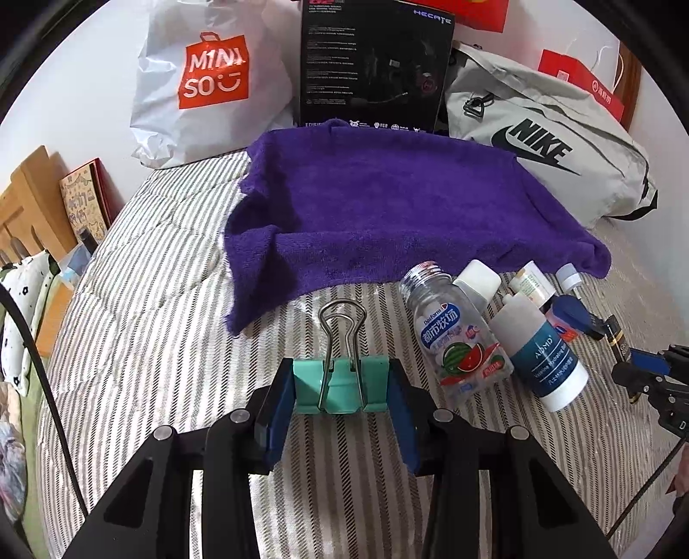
**Work out how far the spot at pixel (209,277) is from the camera's viewpoint.**
around 17.6 centimetres

**How much depth separates the purple towel at pixel (387,206) from the spot at pixel (353,106)?**
around 8.6 centimetres

**Quick one: depth of the spot at pixel (427,238)?**
around 15.4 centimetres

**the spot at pixel (291,255) further from lens than the spot at pixel (119,237)
Answer yes or no.**
no

**I want to know how far the spot at pixel (398,303) is from the camera.**
around 16.8 centimetres

**Where along the depth axis is the spot at pixel (543,332), counting from the camera?**
around 12.0 centimetres

